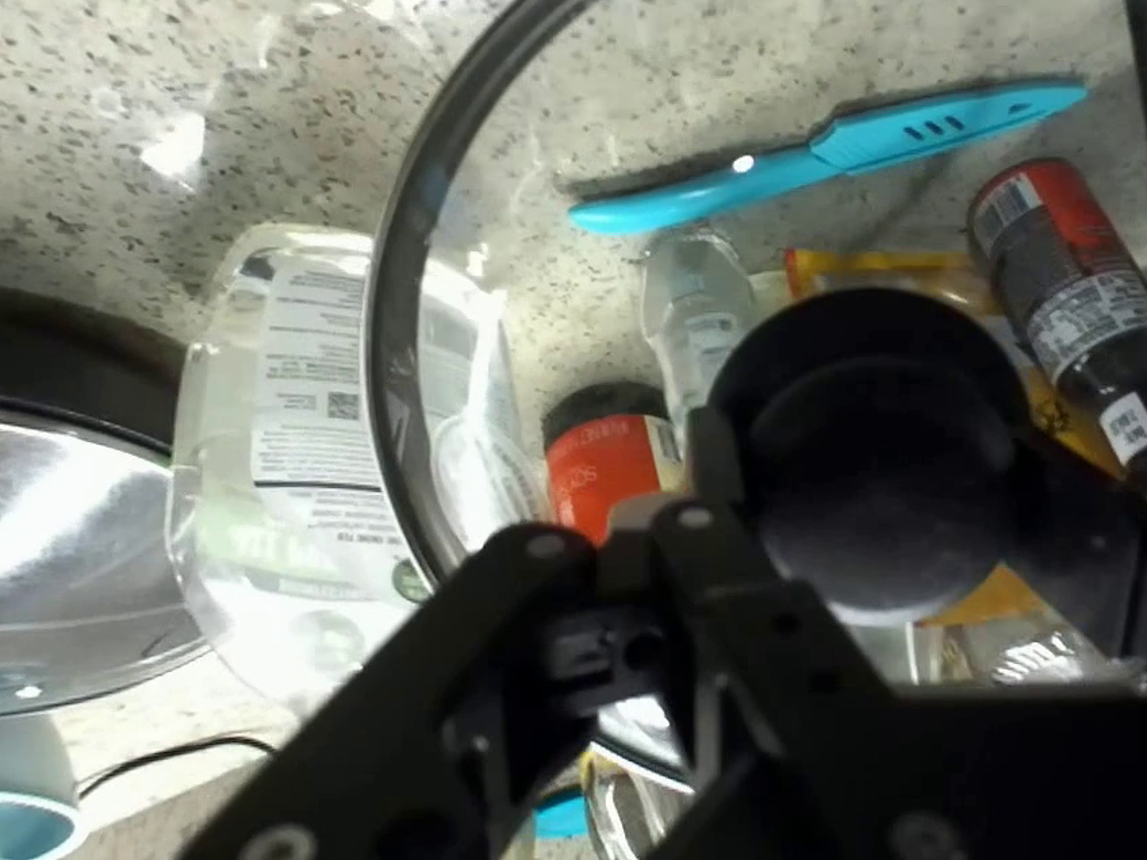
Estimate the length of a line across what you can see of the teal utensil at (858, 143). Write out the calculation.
True span: about 19.7 cm
Edges: (574, 222), (1080, 83)
Span in the image = sqrt((1080 - 574)^2 + (222 - 83)^2) = 525 px
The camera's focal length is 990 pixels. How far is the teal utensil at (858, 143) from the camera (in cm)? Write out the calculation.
Distance from the camera = focal length * true span / span in the image = 990 * 19.7 / 525 = 37.1 cm
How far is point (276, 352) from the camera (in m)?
0.318
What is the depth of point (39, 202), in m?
0.318
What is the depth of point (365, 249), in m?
0.356
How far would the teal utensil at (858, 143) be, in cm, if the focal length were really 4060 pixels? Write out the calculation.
Distance from the camera = focal length * true span / span in the image = 4060 * 19.7 / 525 = 152.3 cm
